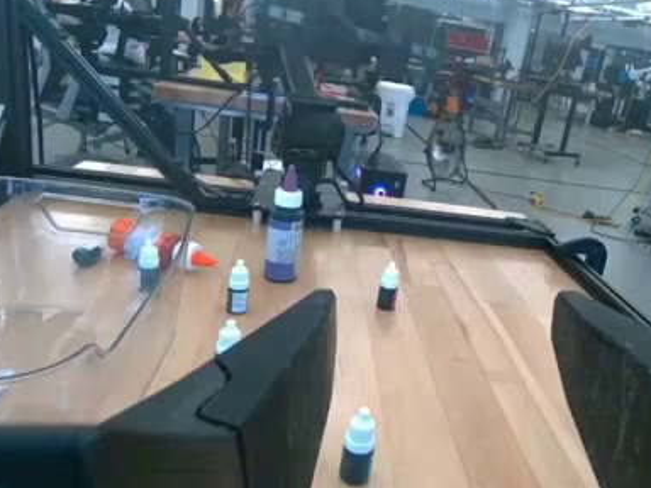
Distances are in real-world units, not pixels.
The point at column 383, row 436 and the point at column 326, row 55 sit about 13.6 inches from each other.
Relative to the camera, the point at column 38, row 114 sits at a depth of 29.9 inches.
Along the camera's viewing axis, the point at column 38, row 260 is 21.4 inches out.
